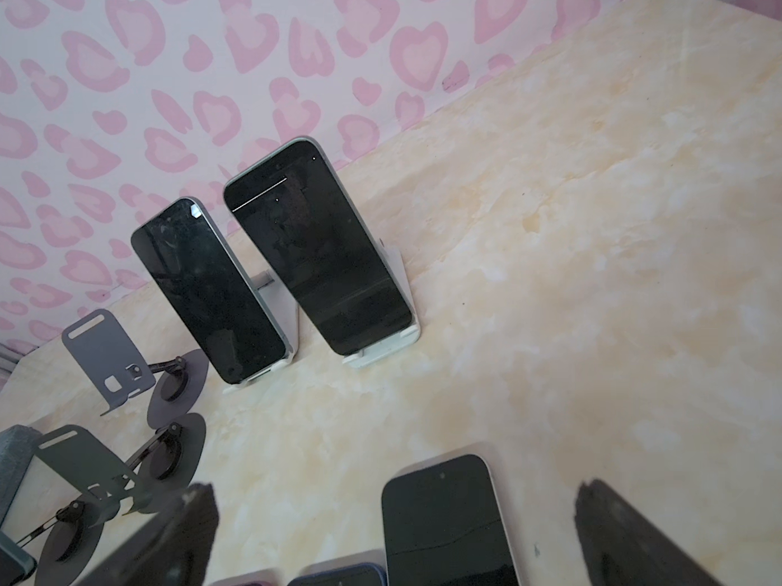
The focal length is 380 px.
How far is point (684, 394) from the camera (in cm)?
19.9
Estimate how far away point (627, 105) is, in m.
0.334
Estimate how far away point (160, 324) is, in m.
0.513
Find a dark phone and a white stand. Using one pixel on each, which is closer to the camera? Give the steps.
Dark phone: pixel (289, 205), depth ~ 24.3 cm
White stand: pixel (404, 337), depth ~ 29.1 cm
Compare the depths: 24.3 < 29.1
Closer: dark phone
